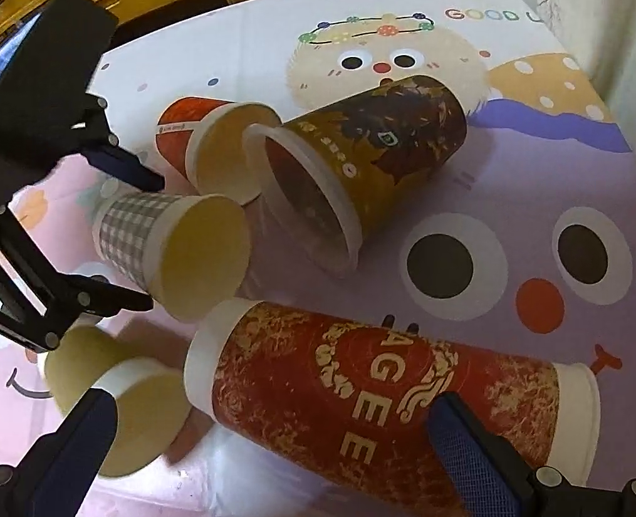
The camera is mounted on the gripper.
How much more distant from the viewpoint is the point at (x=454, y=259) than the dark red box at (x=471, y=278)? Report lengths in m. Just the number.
not in frame
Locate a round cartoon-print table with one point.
(x=537, y=173)
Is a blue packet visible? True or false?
false
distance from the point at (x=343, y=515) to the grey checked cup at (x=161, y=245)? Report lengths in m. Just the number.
0.175
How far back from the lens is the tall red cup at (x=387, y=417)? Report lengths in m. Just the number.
0.125
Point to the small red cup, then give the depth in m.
(x=205, y=135), 0.211 m
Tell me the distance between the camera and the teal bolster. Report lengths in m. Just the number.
not in view
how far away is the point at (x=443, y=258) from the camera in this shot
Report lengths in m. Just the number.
0.224
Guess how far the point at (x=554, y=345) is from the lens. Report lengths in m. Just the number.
0.190
